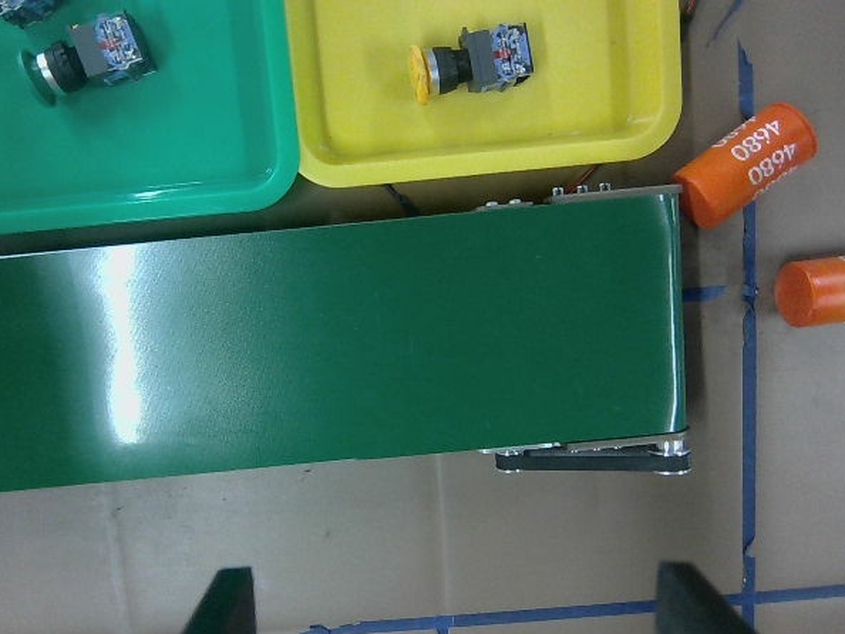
<question>How far would the fingers have to move in a straight line to touch the yellow tray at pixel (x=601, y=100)? Reply in plain English.</question>
<answer>393 mm away.</answer>
<question>Tell me the up/down offset of the orange cylinder at pixel (x=777, y=141) relative to the end effector's line of sight in the wrist image. Reply in plain English.</question>
<answer>About 162 mm up.</answer>
<question>What's the approach-axis offset to the orange cylinder at pixel (x=777, y=141) from the fingertips? Reply in plain English.</question>
<answer>Roughly 273 mm.</answer>
<question>need to line the fingers up with the orange cylinder at pixel (x=777, y=141), which way, left or right? Reply in plain English.</question>
<answer>Hmm, right.</answer>
